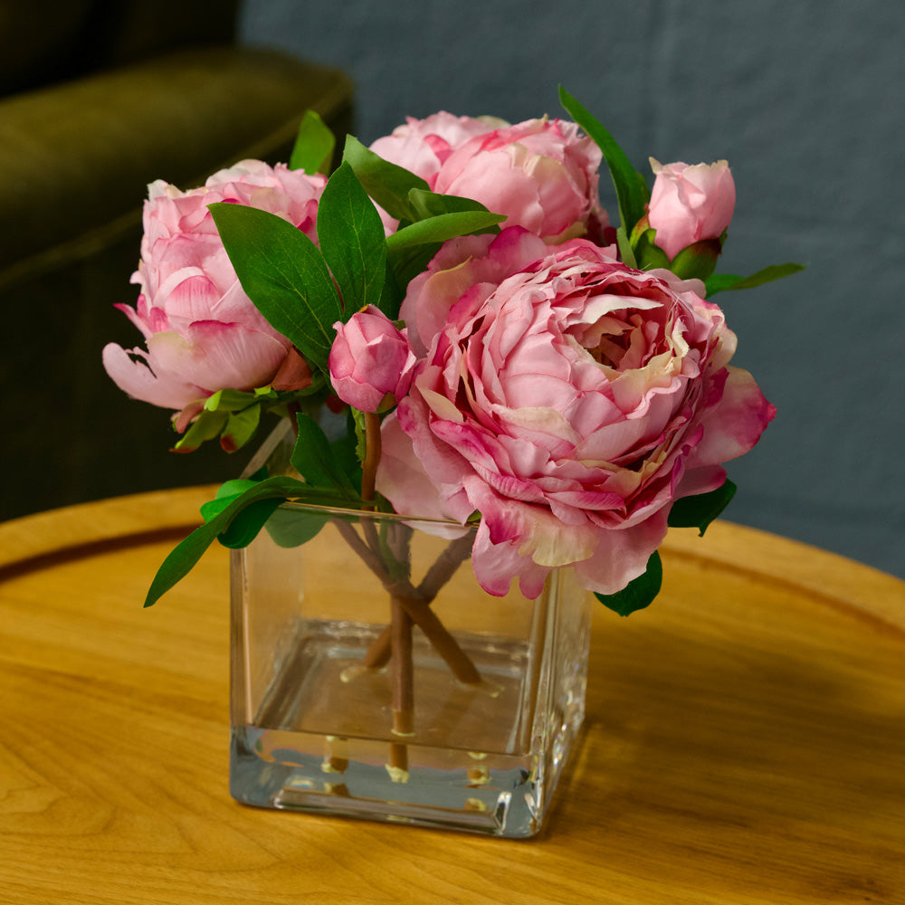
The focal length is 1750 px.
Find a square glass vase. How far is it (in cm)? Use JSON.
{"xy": [398, 675], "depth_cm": 66.0}
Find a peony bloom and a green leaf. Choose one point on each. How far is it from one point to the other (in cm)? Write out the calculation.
Peony bloom: at (570, 414), depth ≈ 53.0 cm
Green leaf: at (281, 276), depth ≈ 56.9 cm
Gap in the image plane ≈ 10.2 cm
Depth gap = 56.9 - 53.0 = 3.9 cm
Straight-line distance = √(gap in the image plane² + depth gap²) = √(10.2² + 3.9²) = 10.9 cm
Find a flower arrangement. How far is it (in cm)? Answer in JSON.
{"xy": [456, 339], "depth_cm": 55.1}
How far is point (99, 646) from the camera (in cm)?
78.9
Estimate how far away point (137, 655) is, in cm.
78.2
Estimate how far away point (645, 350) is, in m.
0.555
